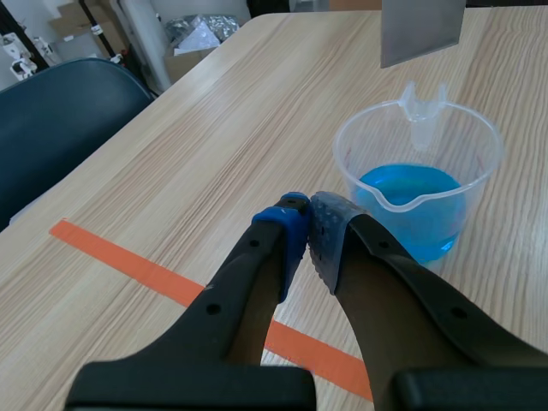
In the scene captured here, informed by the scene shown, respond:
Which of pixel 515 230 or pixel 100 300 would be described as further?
pixel 100 300

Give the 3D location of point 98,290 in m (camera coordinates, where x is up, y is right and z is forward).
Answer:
(-0.067, -0.152, 0.284)

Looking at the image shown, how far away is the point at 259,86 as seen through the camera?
18.16 inches

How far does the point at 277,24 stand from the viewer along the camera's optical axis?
0.600m

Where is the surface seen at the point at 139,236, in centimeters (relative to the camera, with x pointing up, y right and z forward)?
(-2.4, -13.0, 31.7)

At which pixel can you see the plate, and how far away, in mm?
(422, 29), 181 mm

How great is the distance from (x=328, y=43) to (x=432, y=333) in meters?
0.526

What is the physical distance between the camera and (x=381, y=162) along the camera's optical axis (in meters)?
0.259

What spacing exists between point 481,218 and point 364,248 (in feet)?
0.698

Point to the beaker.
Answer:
[416,183]

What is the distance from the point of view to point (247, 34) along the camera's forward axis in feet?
1.958

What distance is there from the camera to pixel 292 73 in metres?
0.468

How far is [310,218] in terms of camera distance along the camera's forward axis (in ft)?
0.401

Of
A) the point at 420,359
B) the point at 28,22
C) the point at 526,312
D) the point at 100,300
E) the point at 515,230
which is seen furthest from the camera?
the point at 28,22

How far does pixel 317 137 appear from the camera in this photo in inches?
14.23

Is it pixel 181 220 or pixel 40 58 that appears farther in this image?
pixel 40 58

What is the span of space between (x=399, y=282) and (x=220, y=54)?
576 mm

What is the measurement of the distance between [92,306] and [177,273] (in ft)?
0.245

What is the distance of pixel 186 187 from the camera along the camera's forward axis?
35.0 centimetres
